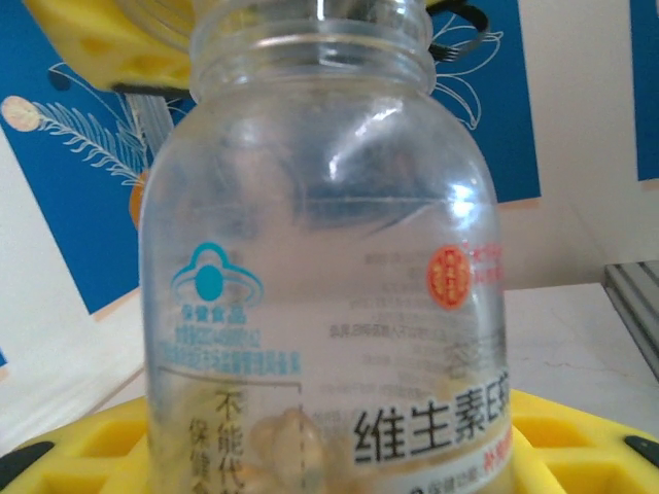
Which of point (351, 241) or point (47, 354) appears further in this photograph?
point (47, 354)

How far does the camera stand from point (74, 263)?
2.036 feet

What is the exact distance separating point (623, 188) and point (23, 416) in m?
0.882

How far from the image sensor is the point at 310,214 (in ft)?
0.169

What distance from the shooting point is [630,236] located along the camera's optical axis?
1.957ft

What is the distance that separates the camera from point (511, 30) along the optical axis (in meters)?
0.548

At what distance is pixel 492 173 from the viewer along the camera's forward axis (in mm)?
630

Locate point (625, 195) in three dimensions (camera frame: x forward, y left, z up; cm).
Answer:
(58.0, -42.8, 7.4)

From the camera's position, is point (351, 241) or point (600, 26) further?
point (600, 26)

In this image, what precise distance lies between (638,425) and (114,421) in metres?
0.425

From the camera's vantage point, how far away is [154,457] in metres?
0.056

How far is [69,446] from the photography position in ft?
0.200

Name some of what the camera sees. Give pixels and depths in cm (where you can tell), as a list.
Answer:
- table [577, 341]: 46.8 cm
- small round clear plastic bottle [320, 258]
- pills [276, 446]: 4.9 cm

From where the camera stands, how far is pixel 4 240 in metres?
0.538

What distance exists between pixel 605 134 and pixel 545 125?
0.261 ft

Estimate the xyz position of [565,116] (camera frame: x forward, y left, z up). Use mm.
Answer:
(568, -334, 184)

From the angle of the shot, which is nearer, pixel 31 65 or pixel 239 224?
pixel 239 224

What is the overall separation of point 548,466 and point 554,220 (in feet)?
2.152
